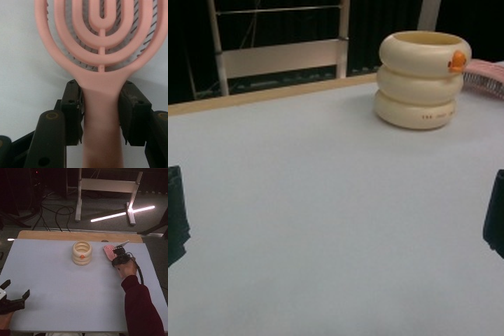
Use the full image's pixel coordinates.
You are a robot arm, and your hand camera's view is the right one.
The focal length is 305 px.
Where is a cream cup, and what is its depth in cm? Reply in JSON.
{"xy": [419, 81], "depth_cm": 34.0}
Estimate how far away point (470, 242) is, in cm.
22.6
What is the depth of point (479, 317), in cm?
17.9
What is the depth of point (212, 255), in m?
0.22
